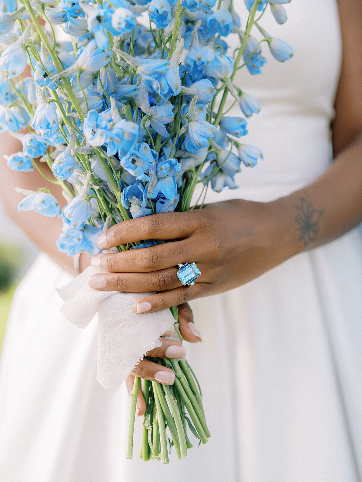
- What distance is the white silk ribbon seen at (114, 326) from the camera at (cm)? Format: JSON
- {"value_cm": 38.2}
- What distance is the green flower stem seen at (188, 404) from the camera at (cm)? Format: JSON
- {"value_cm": 40.6}
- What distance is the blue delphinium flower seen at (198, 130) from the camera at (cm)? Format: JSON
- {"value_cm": 34.3}
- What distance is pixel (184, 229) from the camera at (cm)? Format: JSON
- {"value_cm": 38.7}
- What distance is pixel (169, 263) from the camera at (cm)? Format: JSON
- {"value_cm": 38.6}
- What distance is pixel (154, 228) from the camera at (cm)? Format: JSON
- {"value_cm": 36.7}
